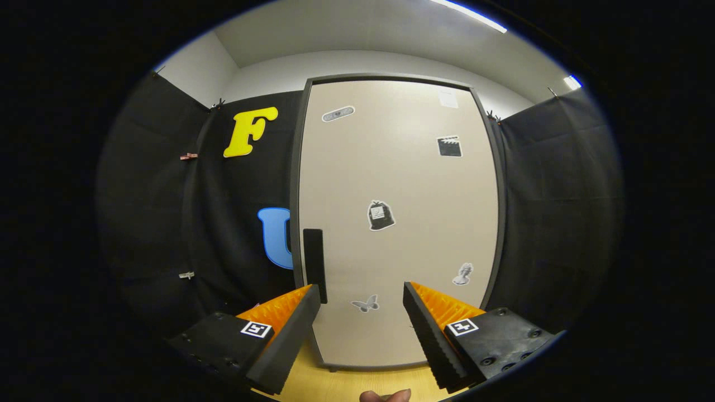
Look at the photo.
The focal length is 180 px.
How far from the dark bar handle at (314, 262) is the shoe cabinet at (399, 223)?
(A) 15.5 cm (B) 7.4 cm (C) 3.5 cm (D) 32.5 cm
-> (A)
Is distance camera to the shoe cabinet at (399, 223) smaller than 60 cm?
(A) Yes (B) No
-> (A)
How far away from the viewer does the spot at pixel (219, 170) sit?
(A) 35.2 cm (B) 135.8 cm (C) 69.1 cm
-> (C)
